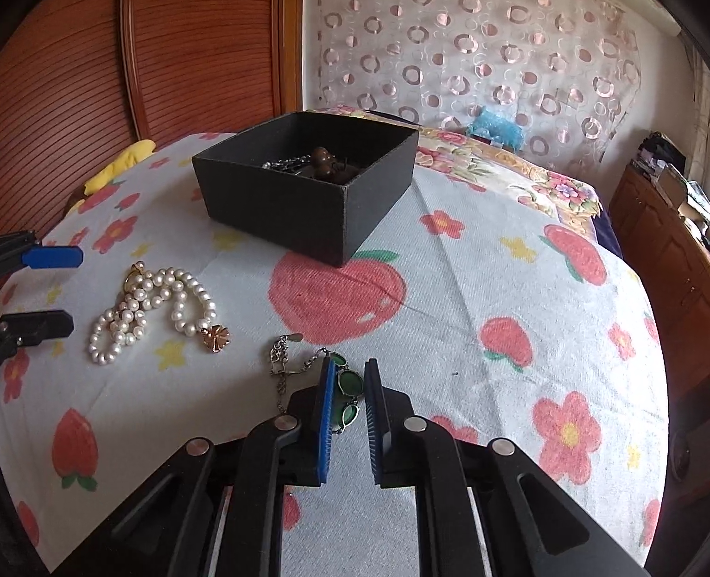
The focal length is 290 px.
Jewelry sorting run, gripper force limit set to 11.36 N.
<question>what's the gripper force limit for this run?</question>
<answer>11.36 N</answer>
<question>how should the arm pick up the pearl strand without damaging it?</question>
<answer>Grip it gently and lift slowly so the strand doesn't snap or snag.</answer>
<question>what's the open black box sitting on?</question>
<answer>the table with the strawberry-and-flower cloth</answer>
<question>How far off is pixel (244, 421) from whoever took this picture? Roughly is fine.</question>
<answer>111 mm.</answer>
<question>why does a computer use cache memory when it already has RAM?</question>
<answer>Cache is faster than RAM, so keeping often-used data there cuts the time the CPU spends waiting.</answer>
<question>Tell me how far into the scene the fruit-print cloth at (467, 309) sits, measured from the camera. Roughly is fine.</question>
<answer>158 mm.</answer>
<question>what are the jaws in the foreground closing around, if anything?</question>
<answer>They're around a silver-toned chain piece with green stones, though it's not clear if they've gripped it yet.</answer>
<question>If I'm looking through this camera, how far away is pixel (375, 457)? Roughly is fine.</question>
<answer>72 mm.</answer>
